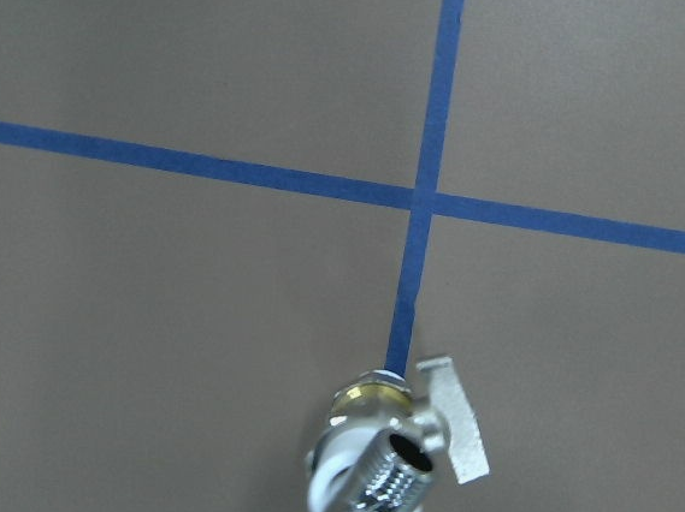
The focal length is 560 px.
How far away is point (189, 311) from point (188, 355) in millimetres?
20

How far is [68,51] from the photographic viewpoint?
0.841 ft

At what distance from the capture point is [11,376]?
0.263 meters

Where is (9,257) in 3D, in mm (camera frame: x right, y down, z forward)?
(-156, 1, 261)

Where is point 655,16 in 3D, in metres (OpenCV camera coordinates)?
(0.139, -0.107, 0.245)

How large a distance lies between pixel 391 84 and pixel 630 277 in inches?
5.46

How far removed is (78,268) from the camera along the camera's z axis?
260 millimetres

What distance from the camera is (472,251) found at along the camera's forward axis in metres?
0.253

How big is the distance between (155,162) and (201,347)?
0.289 ft

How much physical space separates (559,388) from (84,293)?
0.224m

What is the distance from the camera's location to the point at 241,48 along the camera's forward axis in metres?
0.253

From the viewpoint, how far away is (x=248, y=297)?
0.257 metres

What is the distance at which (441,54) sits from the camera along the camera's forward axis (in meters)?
0.250

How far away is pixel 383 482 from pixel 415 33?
0.189 m

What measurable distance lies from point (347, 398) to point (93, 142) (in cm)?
16.5

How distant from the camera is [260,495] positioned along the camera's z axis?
260mm

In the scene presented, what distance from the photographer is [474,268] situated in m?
0.253

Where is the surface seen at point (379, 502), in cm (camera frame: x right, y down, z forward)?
(1.2, 7.7, 17.1)
